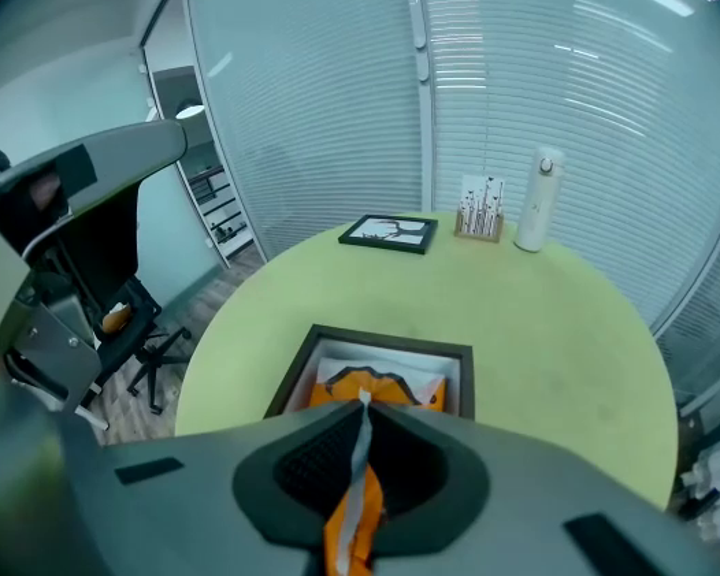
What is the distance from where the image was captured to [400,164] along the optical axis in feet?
1.897

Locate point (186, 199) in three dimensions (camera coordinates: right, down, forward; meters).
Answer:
(-1.299, -0.683, 1.243)

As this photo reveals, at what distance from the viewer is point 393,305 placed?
0.299 metres

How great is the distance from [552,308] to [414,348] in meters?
0.269

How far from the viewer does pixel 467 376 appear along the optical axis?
0.128m

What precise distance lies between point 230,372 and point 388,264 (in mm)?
308

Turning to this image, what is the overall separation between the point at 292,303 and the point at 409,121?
22.35 inches

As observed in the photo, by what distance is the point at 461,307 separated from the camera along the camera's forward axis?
27.8 centimetres

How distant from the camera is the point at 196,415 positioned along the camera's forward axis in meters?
0.189

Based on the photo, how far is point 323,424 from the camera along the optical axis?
76mm

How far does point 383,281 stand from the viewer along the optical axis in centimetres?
34.6

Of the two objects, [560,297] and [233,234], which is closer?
[560,297]

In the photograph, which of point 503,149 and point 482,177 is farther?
point 503,149

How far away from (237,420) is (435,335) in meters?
0.258

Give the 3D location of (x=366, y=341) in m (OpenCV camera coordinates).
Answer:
(0.005, 0.045, 0.168)

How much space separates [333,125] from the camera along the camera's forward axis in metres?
0.575

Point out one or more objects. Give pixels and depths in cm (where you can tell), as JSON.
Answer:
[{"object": "box", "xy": [378, 338], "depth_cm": 16.9}, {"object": "thin white tissue", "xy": [360, 461]}, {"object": "orange pack", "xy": [407, 391]}]

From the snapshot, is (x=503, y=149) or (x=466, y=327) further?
(x=503, y=149)
